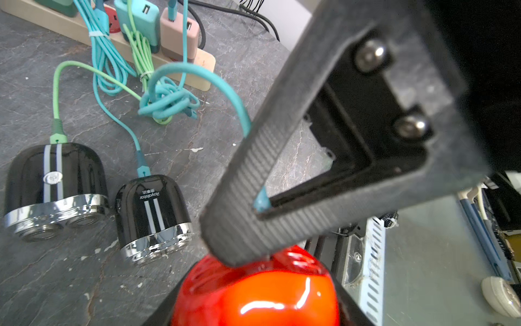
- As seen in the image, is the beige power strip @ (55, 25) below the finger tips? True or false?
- false
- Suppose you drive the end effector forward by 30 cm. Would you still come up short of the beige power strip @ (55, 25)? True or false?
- false
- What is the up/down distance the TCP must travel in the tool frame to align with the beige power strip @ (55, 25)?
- up by 13 cm
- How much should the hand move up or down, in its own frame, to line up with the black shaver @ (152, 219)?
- down by 2 cm
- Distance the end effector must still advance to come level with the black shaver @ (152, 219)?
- 6 cm
